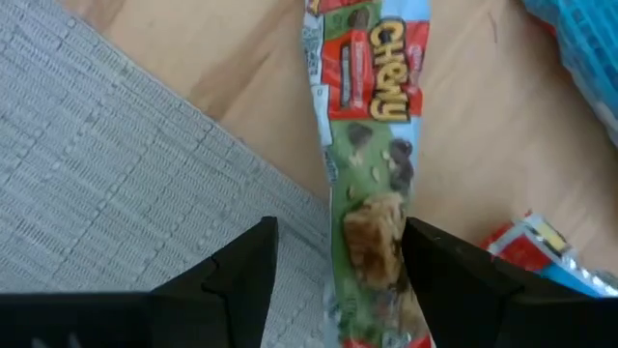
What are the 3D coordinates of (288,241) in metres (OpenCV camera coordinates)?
(-0.008, 0.024, 0.117)

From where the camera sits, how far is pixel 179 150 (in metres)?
0.11

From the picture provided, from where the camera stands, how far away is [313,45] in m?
0.10

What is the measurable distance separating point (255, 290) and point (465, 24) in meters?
0.11

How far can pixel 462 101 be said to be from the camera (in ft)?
0.38

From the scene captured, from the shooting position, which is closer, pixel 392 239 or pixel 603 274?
pixel 392 239

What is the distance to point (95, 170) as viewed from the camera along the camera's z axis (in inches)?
4.37

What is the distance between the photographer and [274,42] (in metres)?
0.11

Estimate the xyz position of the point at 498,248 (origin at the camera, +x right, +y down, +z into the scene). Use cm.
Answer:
(6.7, 2.6, 11.0)

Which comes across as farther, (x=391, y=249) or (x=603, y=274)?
(x=603, y=274)

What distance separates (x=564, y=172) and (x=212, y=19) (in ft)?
0.47

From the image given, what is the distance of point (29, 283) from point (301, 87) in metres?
0.12

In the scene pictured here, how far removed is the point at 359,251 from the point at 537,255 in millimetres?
59

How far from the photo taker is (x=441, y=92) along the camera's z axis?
0.11m

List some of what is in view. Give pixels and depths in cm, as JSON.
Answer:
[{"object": "reddish multicoloured bar", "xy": [372, 165], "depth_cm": 9.6}]

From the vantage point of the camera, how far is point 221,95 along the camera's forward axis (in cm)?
11.1

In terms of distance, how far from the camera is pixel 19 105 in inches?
4.22
